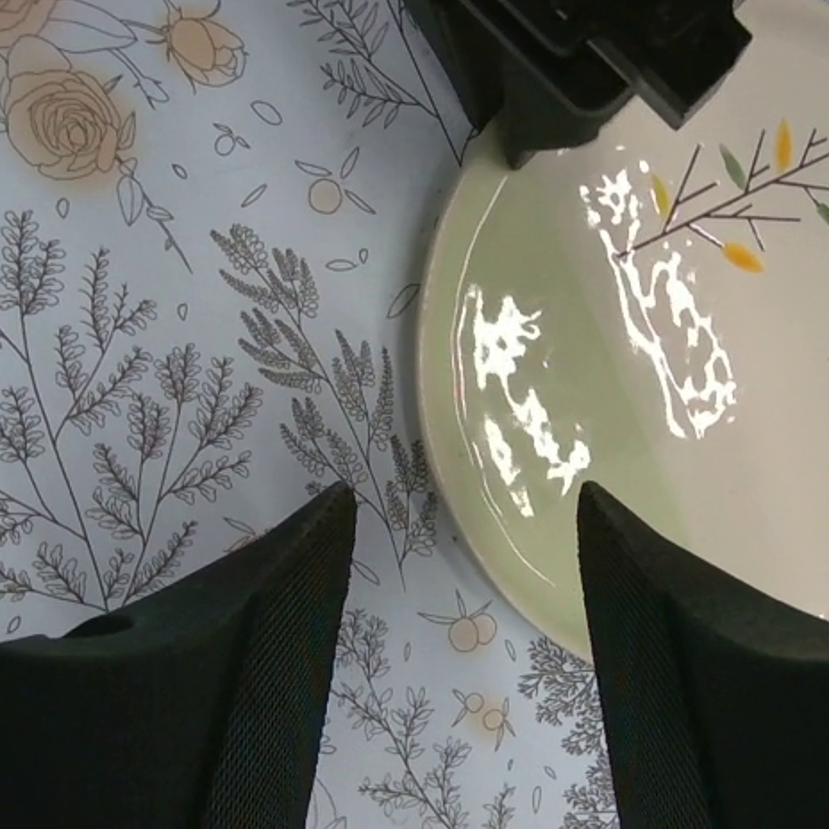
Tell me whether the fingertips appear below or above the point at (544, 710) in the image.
above
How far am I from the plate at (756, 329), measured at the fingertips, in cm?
12.3
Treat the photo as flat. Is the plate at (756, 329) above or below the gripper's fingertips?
above
